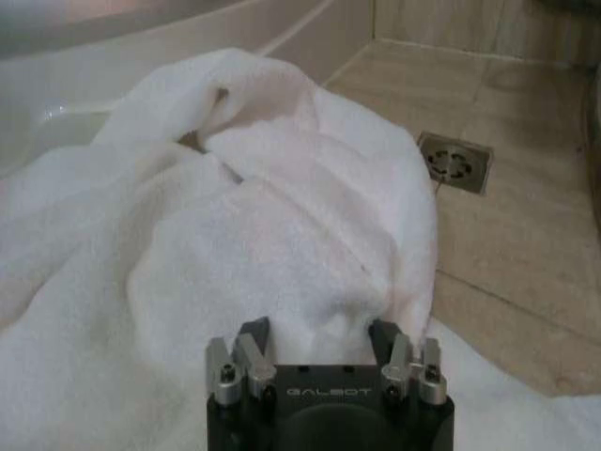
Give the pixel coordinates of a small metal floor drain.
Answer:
(454, 163)

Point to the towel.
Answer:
(236, 272)

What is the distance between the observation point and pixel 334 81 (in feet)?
1.93

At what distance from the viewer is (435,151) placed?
393 millimetres
